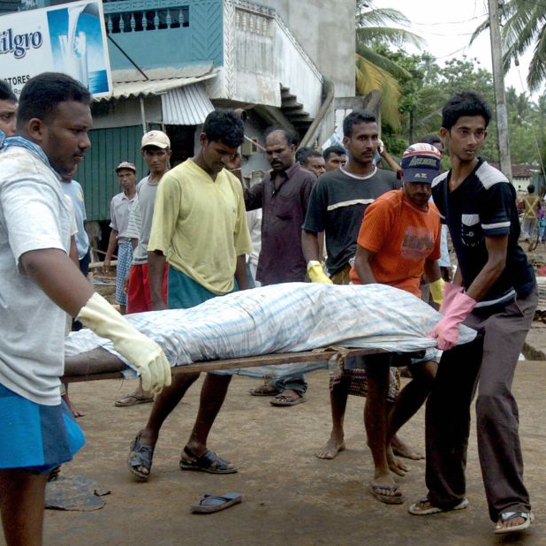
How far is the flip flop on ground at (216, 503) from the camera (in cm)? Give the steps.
Edges: (193, 505), (241, 502)
Physical size: about 22.4 cm
Size in the image = sqrt((241 - 193)^2 + (505 - 502)^2) = 48 px
Focal length: about 870 px
Distance from the camera = focal length * physical size / size in the image = 870 * 22.4 / 48 = 406.0 cm
